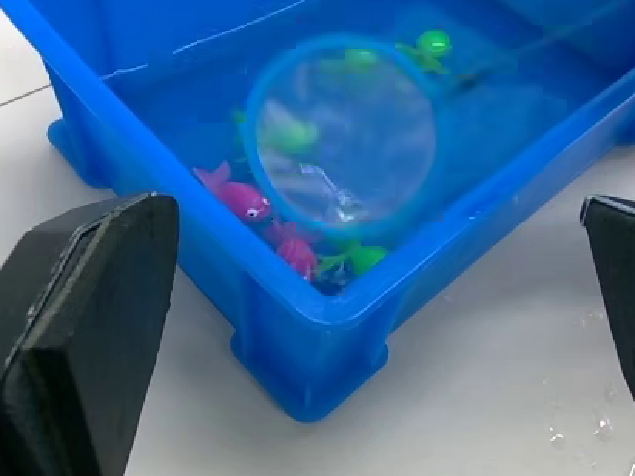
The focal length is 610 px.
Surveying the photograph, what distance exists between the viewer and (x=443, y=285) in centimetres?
25.5

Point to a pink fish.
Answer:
(233, 197)

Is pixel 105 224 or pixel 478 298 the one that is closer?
pixel 105 224

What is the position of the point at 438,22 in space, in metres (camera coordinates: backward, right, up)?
(-0.359, 0.071, 0.128)

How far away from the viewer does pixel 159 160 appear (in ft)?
0.634

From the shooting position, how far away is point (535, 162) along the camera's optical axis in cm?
21.3

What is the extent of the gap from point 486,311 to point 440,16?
0.196 meters

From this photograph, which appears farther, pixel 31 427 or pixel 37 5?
pixel 37 5

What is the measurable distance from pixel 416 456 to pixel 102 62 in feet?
0.721

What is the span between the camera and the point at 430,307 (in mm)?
254

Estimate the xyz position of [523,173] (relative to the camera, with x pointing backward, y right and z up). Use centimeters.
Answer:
(-21.0, 7.2, 2.2)

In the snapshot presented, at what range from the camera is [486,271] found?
265 millimetres

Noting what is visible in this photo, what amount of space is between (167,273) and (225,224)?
3.48 inches

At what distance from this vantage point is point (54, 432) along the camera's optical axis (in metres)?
0.062

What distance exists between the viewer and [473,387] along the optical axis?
0.777 ft

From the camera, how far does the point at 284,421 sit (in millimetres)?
222

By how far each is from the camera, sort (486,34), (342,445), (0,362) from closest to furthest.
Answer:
(0,362) < (342,445) < (486,34)

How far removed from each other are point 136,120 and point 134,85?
0.338 ft
